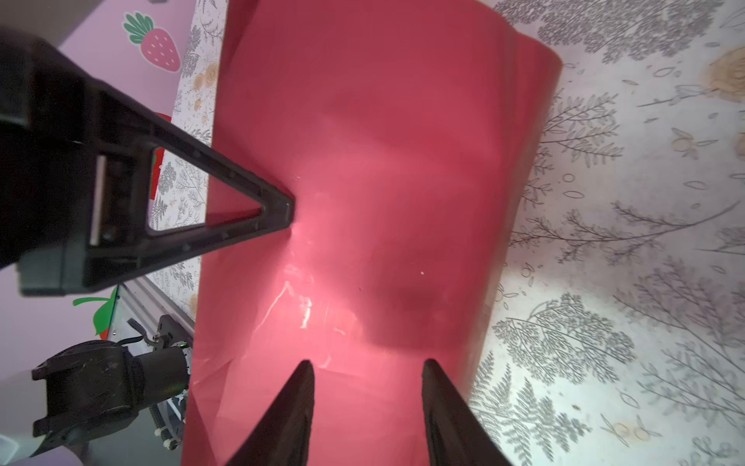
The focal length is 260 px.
- end effector aim correction toward the paper at pixel (x=383, y=161): right 0.01m, then up 0.06m
- forward gap from fingertips along the gripper's axis to the paper at pixel (x=383, y=161): 0.06m
